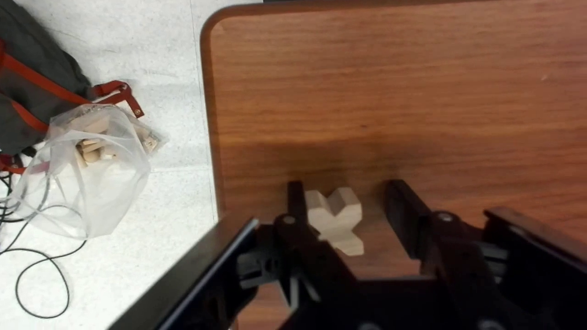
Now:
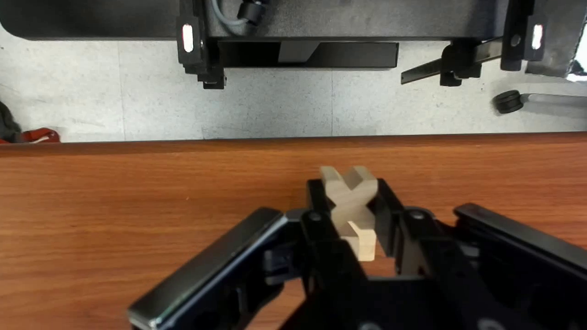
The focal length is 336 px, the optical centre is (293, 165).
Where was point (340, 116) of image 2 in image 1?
hidden
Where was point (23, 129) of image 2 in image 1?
[93, 83]
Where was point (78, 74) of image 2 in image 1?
[146, 18]
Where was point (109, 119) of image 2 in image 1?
[182, 69]
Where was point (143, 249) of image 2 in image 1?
[463, 161]
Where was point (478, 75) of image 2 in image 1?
out of view
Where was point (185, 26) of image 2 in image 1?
out of view
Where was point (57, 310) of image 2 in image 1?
hidden
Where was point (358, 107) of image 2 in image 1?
hidden
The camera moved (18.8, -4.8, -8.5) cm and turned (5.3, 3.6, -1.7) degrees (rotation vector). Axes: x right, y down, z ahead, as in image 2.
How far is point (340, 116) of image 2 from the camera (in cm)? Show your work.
In image 1: hidden, so can't triangulate
Depth ≈ 101.7 cm
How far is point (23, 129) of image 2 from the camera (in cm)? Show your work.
In image 1: (93, 83)
Lens distortion: small
With the camera's turn undone = (93, 83) rotated by (-5.3, -3.6, 1.7) degrees = (70, 106)
Parallax in x = 70 - 23 = 47 px
Pixels from centre = 70 - 293 = -223 px
Depth = (focal length · move right - pixels from centre · move ahead) / parallax = (336 · 18.8 - (-223) · (-8.5)) / 47 = (6316.8 - 1895.5) / 47 = 4421.3 / 47 = 94.1 cm
